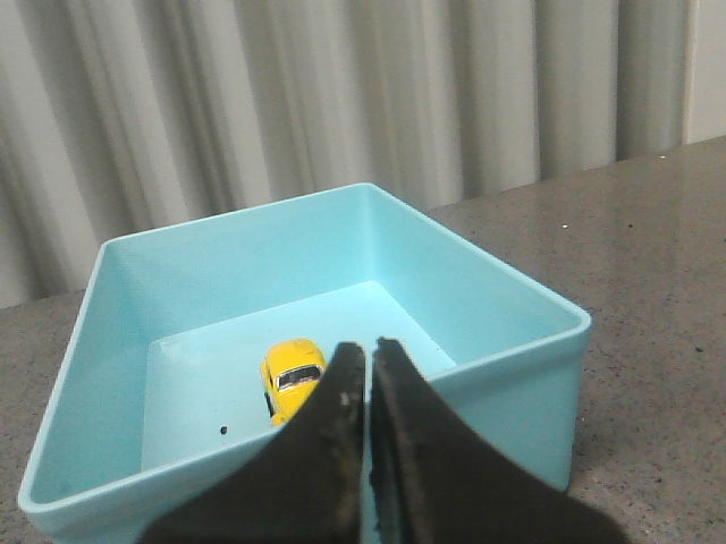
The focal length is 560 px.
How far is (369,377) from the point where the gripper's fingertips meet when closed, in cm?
23.1

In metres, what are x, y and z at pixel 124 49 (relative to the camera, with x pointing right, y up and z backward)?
(-0.250, 0.209, -0.589)

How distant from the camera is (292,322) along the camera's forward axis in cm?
49.2

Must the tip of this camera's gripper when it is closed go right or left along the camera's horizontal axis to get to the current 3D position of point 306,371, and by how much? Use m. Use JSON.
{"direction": "left", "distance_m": 0.033}

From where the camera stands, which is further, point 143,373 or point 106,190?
point 106,190

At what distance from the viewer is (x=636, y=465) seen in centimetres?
30.4

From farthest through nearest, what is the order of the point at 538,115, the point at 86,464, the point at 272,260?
the point at 538,115 > the point at 272,260 > the point at 86,464

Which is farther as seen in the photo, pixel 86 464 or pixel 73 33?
pixel 73 33

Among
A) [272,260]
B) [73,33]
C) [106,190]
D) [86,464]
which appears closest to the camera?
[86,464]

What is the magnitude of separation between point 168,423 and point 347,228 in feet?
0.736

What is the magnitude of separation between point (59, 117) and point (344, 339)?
15.36 inches

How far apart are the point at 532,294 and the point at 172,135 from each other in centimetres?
47.2

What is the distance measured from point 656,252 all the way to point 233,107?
47.2 cm

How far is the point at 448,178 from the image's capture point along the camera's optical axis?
0.741 m

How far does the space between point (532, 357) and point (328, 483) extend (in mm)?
196

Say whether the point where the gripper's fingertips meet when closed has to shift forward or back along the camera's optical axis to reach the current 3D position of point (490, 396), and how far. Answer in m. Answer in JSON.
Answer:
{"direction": "forward", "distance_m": 0.125}

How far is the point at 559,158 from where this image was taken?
0.787 meters

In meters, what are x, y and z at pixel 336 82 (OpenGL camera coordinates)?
(-0.032, 0.198, -0.663)

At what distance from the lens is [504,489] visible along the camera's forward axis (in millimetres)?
61

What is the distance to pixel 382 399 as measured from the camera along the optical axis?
0.285 feet

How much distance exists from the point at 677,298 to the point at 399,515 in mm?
471

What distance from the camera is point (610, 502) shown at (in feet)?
0.932

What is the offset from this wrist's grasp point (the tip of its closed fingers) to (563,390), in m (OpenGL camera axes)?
(0.091, -0.031, -0.140)

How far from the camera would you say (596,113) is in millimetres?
777

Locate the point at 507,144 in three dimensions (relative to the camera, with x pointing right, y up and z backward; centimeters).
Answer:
(19.4, 14.2, -75.5)

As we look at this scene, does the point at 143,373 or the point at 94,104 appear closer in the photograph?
the point at 143,373

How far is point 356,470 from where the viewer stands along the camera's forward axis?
0.067 m
